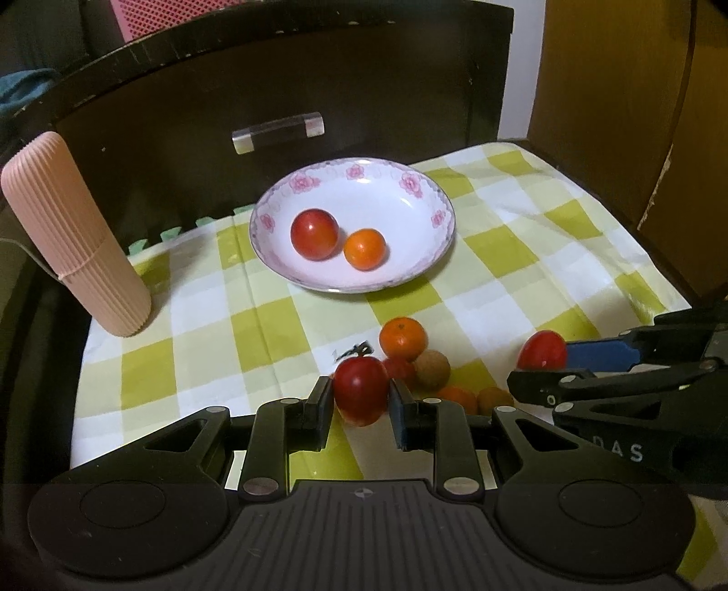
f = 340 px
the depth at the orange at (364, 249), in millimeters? I'd say 273 millimeters.
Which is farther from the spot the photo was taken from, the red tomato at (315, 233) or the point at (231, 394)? That's the red tomato at (315, 233).
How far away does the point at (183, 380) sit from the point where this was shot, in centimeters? Close to 23.8 centimeters.
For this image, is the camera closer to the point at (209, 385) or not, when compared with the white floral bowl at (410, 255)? Yes
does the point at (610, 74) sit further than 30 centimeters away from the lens Yes
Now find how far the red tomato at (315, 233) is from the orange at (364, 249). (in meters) The distance is about 0.043 meters.
